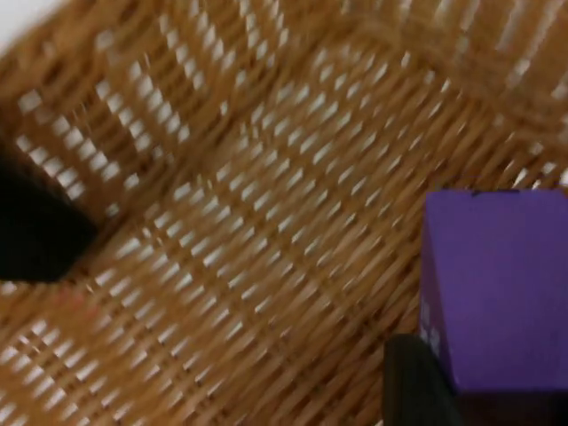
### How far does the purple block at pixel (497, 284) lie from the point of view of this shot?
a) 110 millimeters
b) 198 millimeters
a) 110 millimeters

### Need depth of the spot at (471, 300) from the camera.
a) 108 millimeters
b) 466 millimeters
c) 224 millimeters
a) 108 millimeters

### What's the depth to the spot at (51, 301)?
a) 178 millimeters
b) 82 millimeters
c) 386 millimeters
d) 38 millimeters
a) 178 millimeters

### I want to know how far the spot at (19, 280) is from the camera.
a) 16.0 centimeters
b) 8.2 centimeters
a) 16.0 centimeters

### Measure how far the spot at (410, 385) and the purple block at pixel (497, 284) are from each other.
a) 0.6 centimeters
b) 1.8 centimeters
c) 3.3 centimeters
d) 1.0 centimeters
c) 3.3 centimeters

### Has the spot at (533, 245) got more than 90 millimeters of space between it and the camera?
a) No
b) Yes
b) Yes

